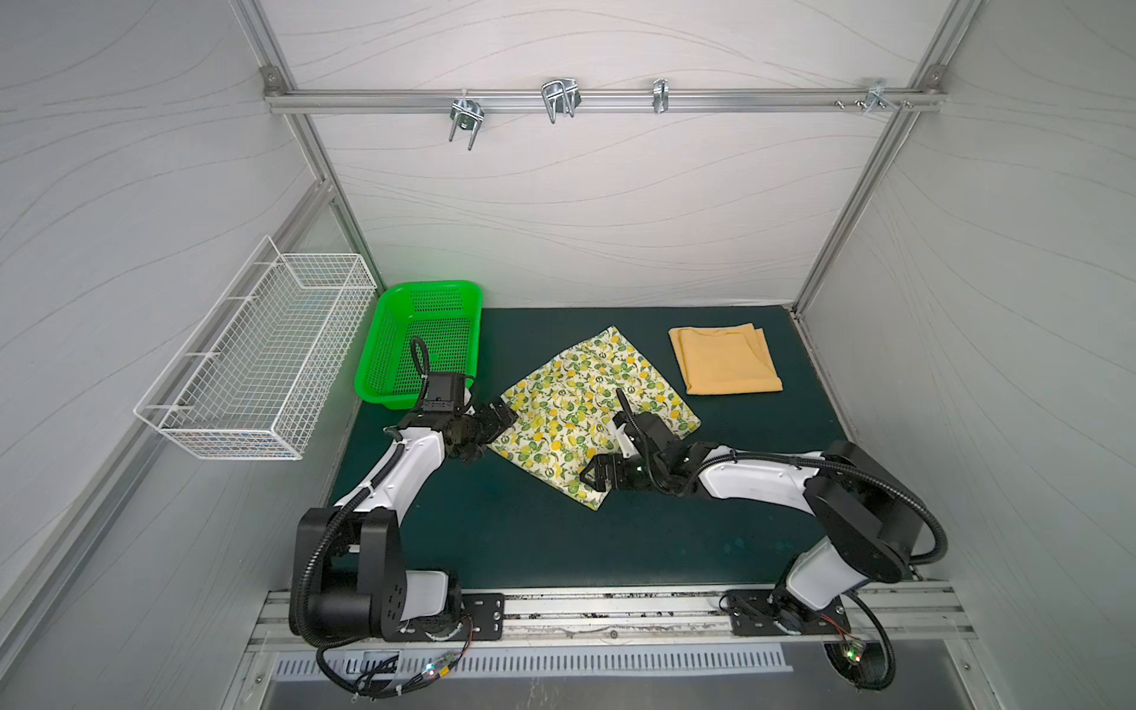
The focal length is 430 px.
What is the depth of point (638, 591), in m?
0.79
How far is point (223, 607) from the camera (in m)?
0.67
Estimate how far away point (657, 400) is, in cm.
104.0
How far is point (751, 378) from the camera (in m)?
1.06
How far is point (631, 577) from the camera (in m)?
0.80
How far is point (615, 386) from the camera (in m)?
1.06
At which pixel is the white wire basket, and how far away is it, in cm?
(248, 381), 69.0 cm
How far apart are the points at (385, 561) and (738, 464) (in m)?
0.45
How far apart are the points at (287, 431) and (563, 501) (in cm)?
51.5
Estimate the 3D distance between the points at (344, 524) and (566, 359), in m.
0.71
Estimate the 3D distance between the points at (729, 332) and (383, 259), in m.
0.94
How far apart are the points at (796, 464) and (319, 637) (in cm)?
54.0
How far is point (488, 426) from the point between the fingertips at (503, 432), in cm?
10.4
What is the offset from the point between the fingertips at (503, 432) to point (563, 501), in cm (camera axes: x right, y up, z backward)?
12.5, -14.1, 0.7
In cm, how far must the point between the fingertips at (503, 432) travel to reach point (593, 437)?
20.1
